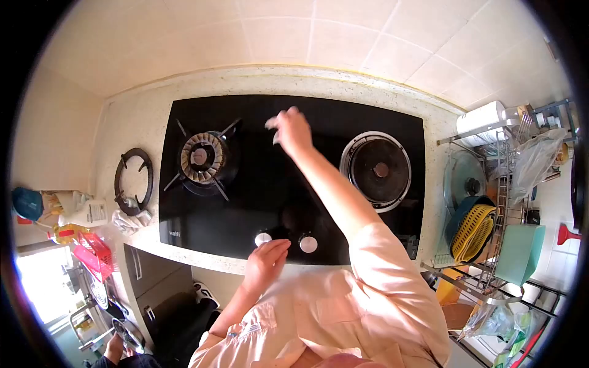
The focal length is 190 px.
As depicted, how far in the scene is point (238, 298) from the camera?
13.10 inches

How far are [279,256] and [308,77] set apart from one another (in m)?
0.470

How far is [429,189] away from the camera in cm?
49.3

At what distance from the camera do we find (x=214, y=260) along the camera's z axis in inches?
18.51

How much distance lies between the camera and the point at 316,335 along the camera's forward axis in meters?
0.198

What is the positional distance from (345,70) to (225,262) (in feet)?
2.093

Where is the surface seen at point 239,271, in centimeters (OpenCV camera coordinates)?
(-16.3, 23.4, 46.8)

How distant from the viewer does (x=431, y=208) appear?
493 millimetres

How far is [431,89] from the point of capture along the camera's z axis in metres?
0.440

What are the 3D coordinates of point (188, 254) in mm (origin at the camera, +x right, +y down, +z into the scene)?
(-326, 200, 466)

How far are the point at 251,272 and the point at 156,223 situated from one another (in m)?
0.373

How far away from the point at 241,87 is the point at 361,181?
1.392ft

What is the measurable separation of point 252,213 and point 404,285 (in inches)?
42.11

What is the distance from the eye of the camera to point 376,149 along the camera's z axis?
17.50 inches

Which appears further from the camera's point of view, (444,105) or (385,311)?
(444,105)

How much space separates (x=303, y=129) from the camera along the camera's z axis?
0.401 m

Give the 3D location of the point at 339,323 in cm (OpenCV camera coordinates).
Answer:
(5.9, 19.3, 21.1)

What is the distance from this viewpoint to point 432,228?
49.4 cm

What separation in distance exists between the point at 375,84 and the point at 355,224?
432mm
